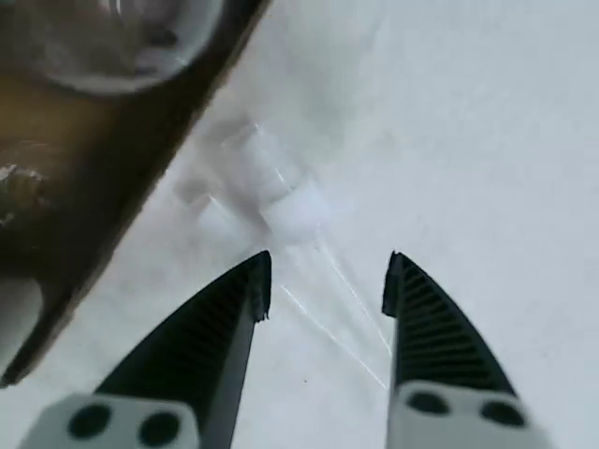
The distance from the camera to point (x=172, y=132) is 15.6 cm.
Measured in 3D, the distance from point (x=364, y=201) to point (x=172, y=132) is 7.9 cm.
By my estimate, point (x=52, y=398) is 18.3 cm from the camera.
Between point (x=364, y=201) and point (x=239, y=22), the one closer to the camera is point (x=239, y=22).
Relative to the camera, point (x=443, y=76) sits at a depth of 16.1 cm.
Taking depth into account, point (x=443, y=76) and point (x=288, y=240) are 8.8 cm apart.
Between point (x=239, y=22) and point (x=264, y=235), the distance is 7.9 cm.
Point (x=288, y=240) lies at roughly 17.4 cm from the camera.
